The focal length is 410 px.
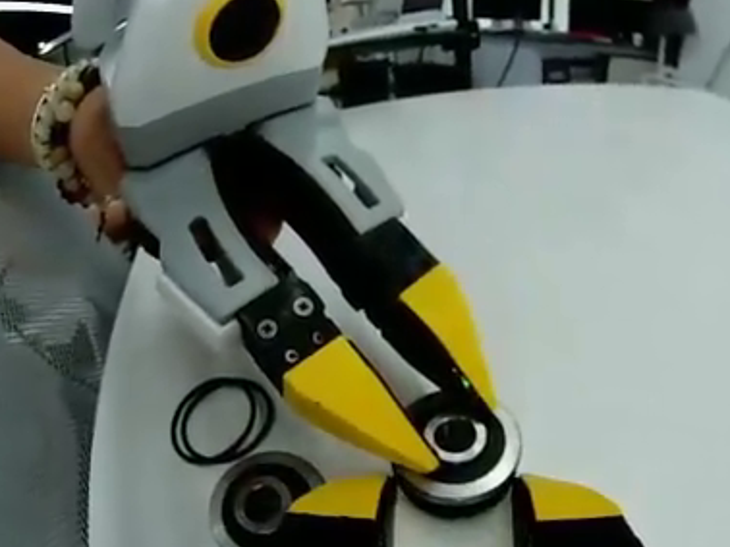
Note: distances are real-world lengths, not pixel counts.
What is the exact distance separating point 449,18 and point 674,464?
2.175ft

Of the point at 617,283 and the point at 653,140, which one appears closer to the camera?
the point at 617,283

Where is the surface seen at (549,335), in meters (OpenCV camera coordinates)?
(0.082, 0.028, 0.167)

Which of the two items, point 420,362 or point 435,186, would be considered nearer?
point 420,362

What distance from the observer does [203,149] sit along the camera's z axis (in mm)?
123

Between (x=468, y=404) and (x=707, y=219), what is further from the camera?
(x=707, y=219)

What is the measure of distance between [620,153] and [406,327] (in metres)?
0.346

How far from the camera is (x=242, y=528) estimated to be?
101 millimetres

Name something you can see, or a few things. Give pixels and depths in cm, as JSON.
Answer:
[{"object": "metal wheel", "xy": [468, 447], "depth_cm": 11.1}]

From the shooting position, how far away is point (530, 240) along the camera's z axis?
229mm

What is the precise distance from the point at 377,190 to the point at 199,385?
119 millimetres

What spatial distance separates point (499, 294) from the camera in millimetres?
195

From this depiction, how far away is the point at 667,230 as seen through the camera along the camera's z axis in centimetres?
21.8

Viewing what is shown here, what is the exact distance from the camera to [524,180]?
29.9 centimetres

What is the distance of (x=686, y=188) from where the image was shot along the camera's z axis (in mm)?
266

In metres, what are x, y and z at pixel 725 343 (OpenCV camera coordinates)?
(0.169, 0.034, 0.136)

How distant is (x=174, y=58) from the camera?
3.48 inches

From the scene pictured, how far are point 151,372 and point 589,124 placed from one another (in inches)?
19.89
